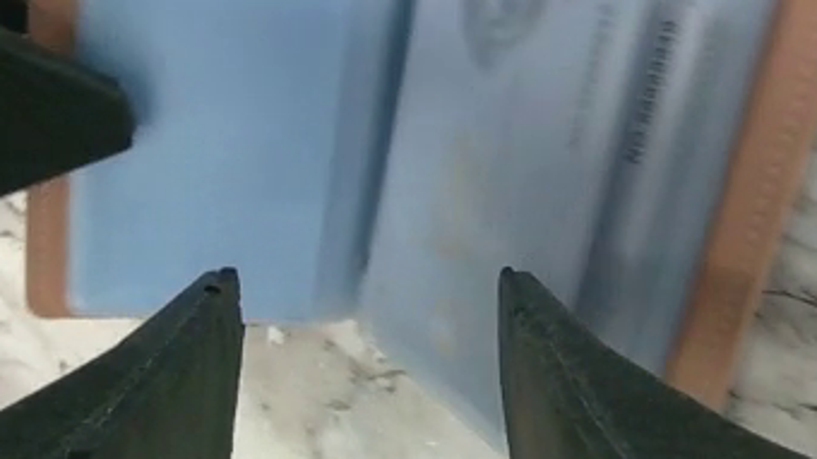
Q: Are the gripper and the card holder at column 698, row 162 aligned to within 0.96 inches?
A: No
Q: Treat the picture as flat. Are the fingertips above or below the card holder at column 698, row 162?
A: Below
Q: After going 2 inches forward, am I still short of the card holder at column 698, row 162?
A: No
